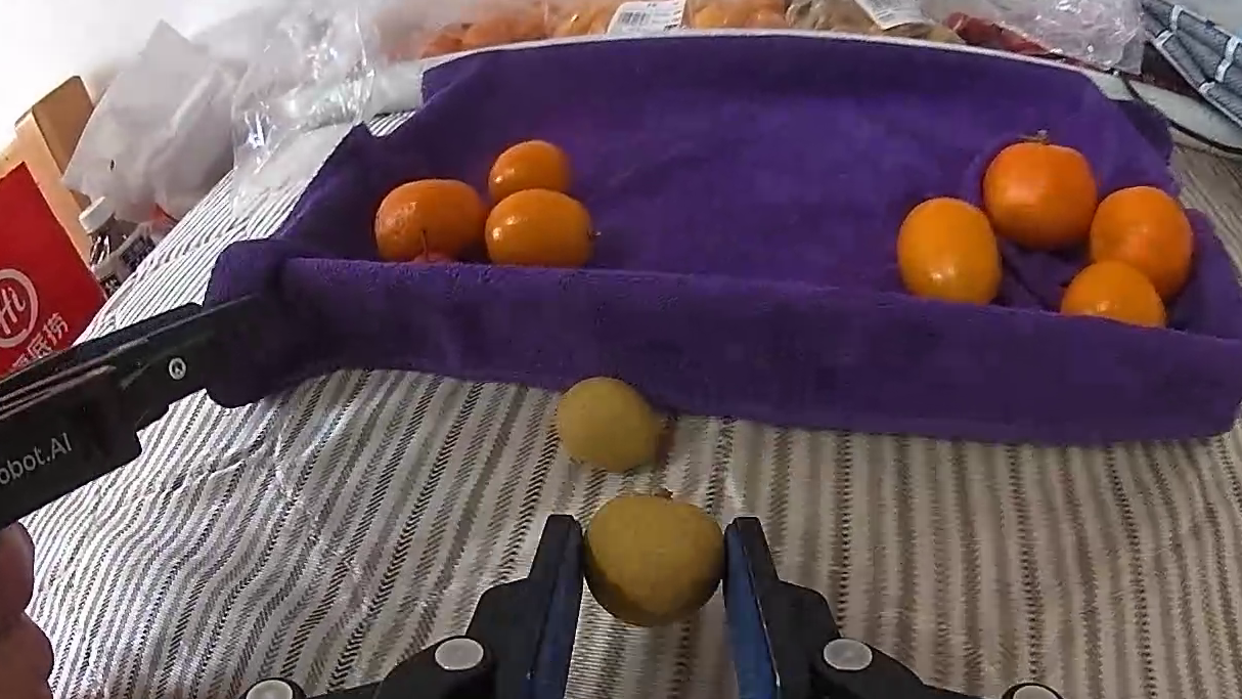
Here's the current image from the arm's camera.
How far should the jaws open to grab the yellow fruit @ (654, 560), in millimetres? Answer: Around 25 millimetres, I'd say.
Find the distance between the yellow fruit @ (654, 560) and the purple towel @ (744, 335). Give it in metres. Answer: It comes to 0.066 metres.
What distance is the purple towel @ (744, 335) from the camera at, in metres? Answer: I'd say 0.153 metres.
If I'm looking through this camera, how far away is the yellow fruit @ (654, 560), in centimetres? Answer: I'd say 10.7 centimetres.
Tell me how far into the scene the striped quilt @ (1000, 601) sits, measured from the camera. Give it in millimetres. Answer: The depth is 122 millimetres.
